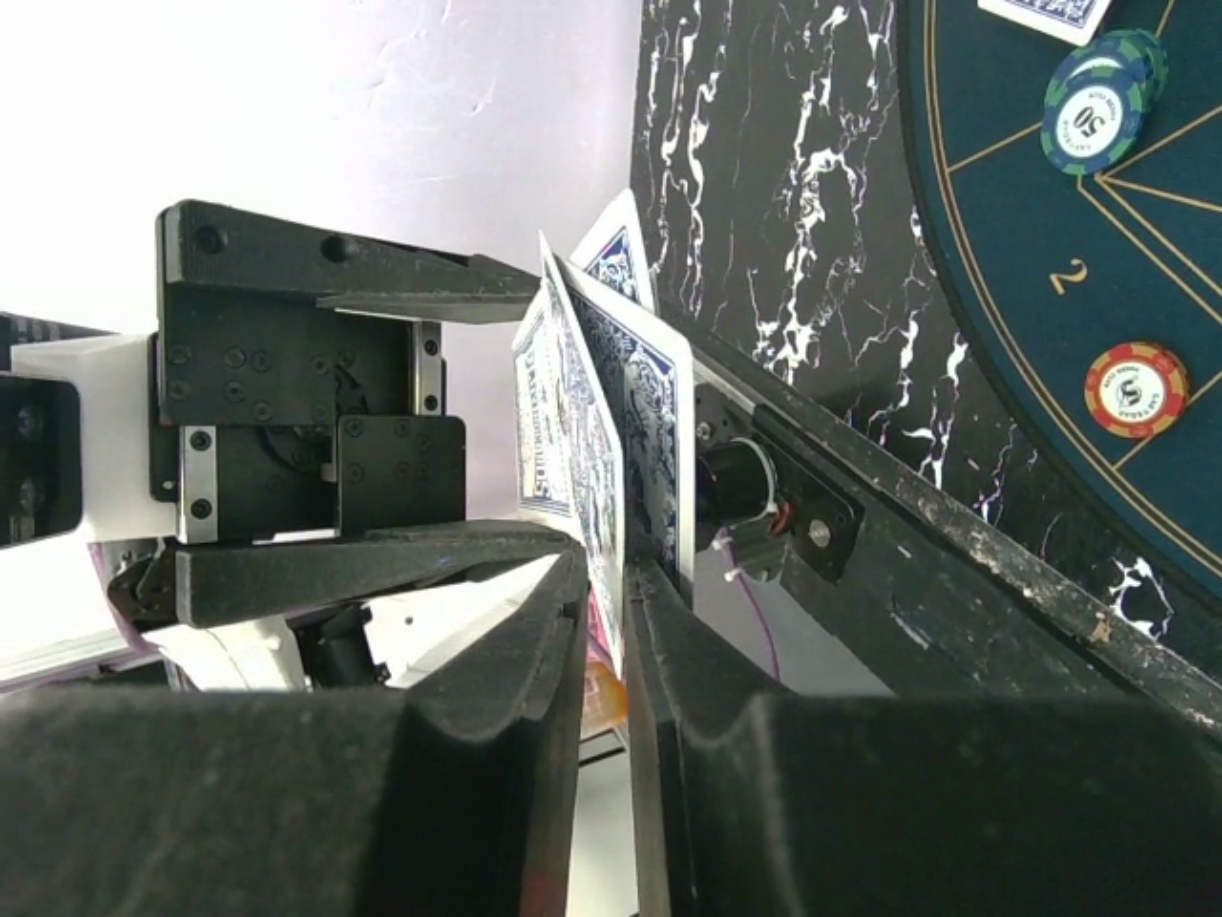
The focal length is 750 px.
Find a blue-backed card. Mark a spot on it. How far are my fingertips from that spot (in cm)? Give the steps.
Where the fingertips would meet: at (604, 566), depth ≈ 14.9 cm
Blue-backed card: at (545, 501), depth ≈ 22.8 cm
Ahead = object depth - fingertip depth = 22.8 - 14.9 = 7.9 cm
Right of the fingertips ≈ -1.9 cm
Down from the fingertips ≈ -0.9 cm
Distance = √(ahead² + right² + down²) = √(7.9² + (-1.9)² + (-0.9)²) = 8.2 cm
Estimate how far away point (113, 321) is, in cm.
60.7
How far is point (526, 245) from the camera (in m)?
0.732
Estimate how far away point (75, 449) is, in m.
0.203
